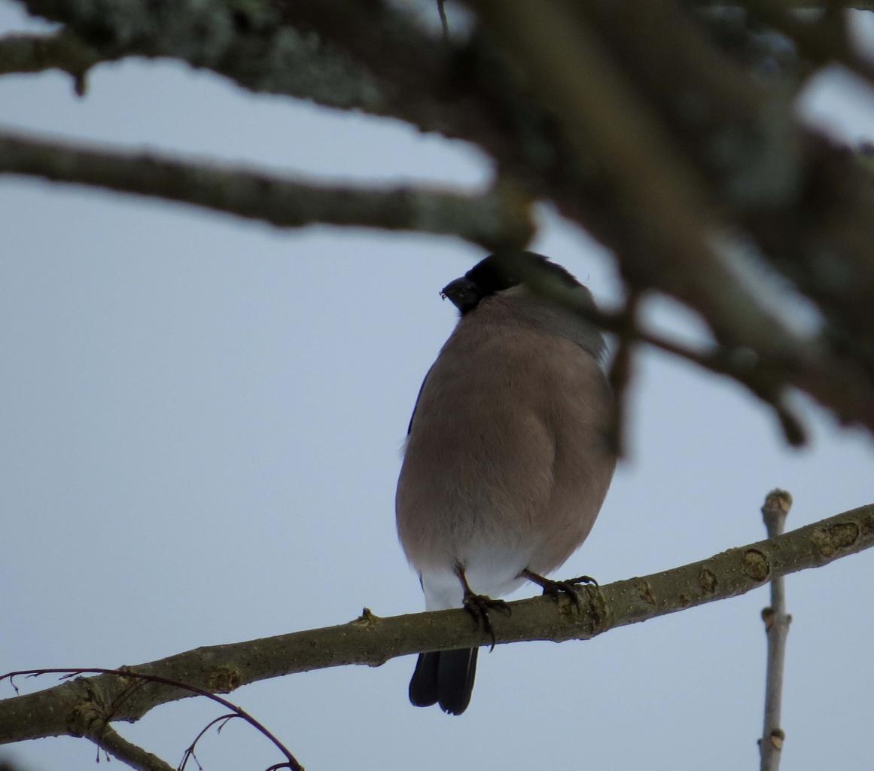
Measured from the camera, the bird @ 503,449 is 51 centimeters away.
From the lens, the dry thin stem @ 775,639 is about 45 centimeters away.
The distance from the camera to pixel 333,647 is 41 centimeters.
In camera coordinates, pixel 659,142 has a depth of 25 centimeters.
From the viewpoint of this photo, pixel 869,349 is 26 centimeters away.
